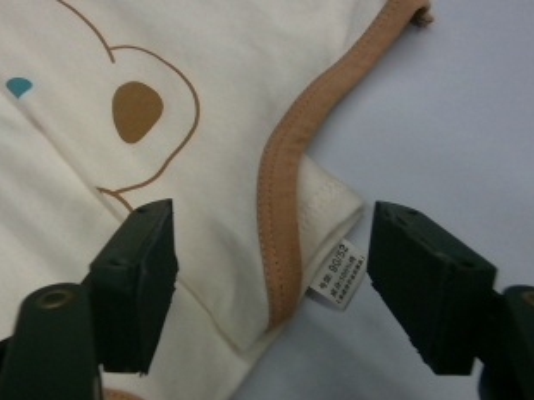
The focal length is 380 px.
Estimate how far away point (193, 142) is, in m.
0.142
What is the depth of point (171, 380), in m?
0.115
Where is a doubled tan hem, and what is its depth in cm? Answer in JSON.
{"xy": [293, 133], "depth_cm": 13.0}
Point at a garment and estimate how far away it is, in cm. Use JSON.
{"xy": [164, 99], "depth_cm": 15.0}
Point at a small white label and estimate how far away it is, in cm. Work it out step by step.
Position in the image: (341, 275)
Edges: (326, 298), (357, 248)
Size in the image = √((357 - 326)² + (298 - 248)²) = 59 px
Physical size ≈ 1.9 cm
Distance = focal length · physical size / size in the image = 380 · 1.9 / 59 = 12.2 cm
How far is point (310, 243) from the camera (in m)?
0.121
